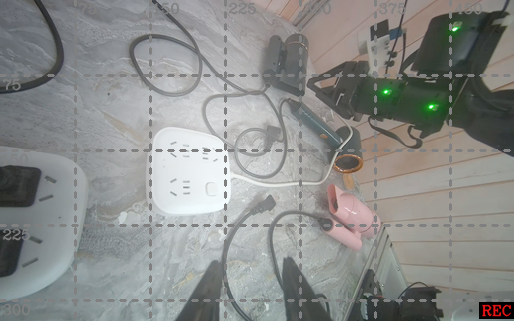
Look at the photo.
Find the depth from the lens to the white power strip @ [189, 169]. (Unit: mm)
211 mm
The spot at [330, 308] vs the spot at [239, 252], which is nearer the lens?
the spot at [239, 252]
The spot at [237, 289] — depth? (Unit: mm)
240 mm
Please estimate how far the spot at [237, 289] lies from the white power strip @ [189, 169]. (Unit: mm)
162 mm
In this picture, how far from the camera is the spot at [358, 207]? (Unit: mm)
394 mm
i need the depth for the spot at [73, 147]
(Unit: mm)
176 mm
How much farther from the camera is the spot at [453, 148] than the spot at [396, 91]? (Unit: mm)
208 mm
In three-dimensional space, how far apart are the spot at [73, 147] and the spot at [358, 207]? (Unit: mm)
473 mm
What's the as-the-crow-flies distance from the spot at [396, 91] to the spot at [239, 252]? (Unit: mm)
318 mm
